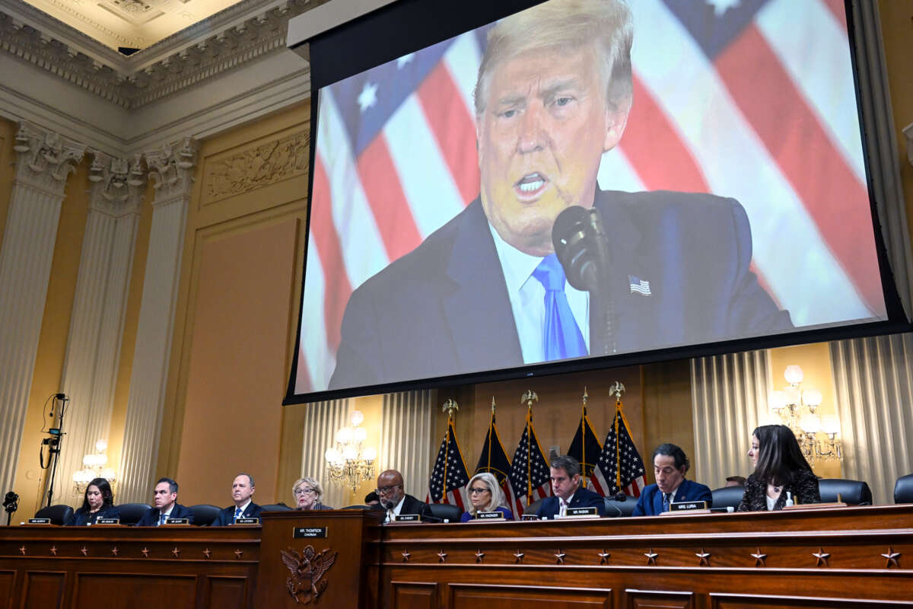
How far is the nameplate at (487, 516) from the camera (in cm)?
428.5
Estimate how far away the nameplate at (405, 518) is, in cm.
464.1
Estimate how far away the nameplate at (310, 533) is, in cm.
448.4
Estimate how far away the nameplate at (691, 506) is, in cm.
365.0
